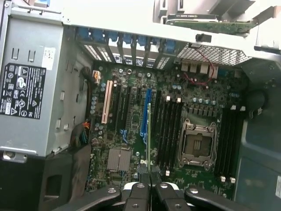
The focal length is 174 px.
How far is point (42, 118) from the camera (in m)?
0.211
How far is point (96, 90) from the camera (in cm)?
35.7
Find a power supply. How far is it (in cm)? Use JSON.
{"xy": [26, 88], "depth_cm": 21.0}
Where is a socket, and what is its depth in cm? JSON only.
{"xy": [197, 143], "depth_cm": 35.9}
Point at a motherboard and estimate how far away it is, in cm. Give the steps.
Location: (131, 132)
Opposite edges: (90, 124), (237, 131)
Apparent size = √((237 - 90)² + (131 - 124)²) = 147 px
Real size ≈ 30.5 cm
Distance from the camera = focal length · real size / apparent size = 174 · 30.5 / 147 = 36.1 cm
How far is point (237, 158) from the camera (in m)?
0.362
